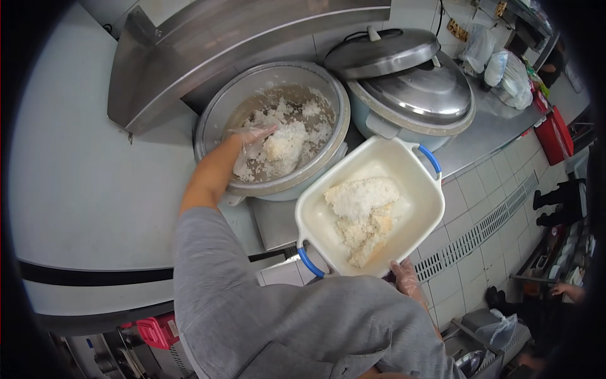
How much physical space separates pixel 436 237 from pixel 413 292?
120.4 cm

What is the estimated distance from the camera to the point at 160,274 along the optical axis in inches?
8.92

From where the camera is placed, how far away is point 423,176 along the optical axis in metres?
0.499

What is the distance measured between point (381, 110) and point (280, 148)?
29.2 centimetres

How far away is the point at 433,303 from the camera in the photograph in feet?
3.650

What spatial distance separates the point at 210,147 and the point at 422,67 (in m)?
0.662

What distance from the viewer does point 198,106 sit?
1.997ft

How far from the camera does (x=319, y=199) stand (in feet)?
2.054

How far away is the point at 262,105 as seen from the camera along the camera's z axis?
68.4 cm

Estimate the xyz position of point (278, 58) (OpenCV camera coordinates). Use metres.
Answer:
(-0.108, -0.503, 0.619)

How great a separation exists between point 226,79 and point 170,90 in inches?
17.33

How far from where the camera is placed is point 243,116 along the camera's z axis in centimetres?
67.3

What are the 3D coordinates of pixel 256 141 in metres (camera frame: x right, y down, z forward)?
(-0.143, -0.136, 0.524)

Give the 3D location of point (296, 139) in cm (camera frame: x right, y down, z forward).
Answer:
(-2.9, -14.3, 54.6)

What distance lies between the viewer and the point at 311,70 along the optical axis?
1.651 ft

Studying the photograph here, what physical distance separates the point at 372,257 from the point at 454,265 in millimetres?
1254

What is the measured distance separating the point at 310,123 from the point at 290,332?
1.966 ft

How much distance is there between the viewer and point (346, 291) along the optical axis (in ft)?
0.846
